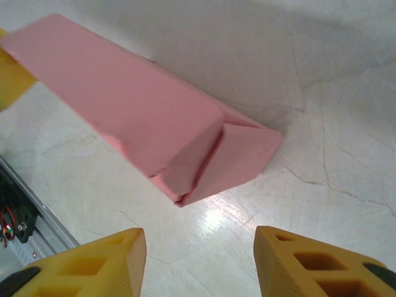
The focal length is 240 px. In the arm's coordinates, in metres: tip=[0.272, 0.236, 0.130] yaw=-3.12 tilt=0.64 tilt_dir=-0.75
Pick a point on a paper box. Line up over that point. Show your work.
Paper box: at (136, 111)
Going straight down, the gripper lands at: (267, 187)
Error right in the picture ≈ -0.027 m
Error up in the picture ≈ 0.052 m
Picture right, in the arm's axes = (cos(yaw), sin(yaw)) = (cos(-3.12), sin(-3.12)) = (-1.000, -0.022)
Picture up, in the arm's axes = (-sin(yaw), cos(yaw)) = (0.022, -1.000)
Move = error right * picture right + error up * picture up = -0.027 * (-1.000, -0.022) + 0.052 * (0.022, -1.000) = (0.028, -0.051) m
Goal = tip + move = (0.272, 0.236) + (0.028, -0.051) = (0.300, 0.185) m
Length of the move = sqrt(0.028^2 + (-0.051)^2) = 0.058 m
Lined up already (within 0.02 m)? 0.058 >= 0.02, so no
